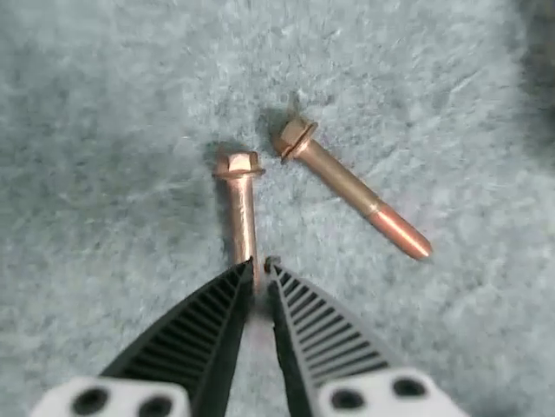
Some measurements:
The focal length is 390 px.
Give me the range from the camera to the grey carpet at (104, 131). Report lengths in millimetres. Roughly 164 millimetres
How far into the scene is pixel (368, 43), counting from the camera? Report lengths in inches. Roughly 6.2 inches
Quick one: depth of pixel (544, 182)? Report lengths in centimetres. Roughly 15.6 centimetres
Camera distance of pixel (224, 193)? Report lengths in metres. Roughly 0.163 metres
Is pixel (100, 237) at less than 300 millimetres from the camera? Yes
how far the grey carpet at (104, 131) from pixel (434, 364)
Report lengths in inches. Roughly 6.7 inches
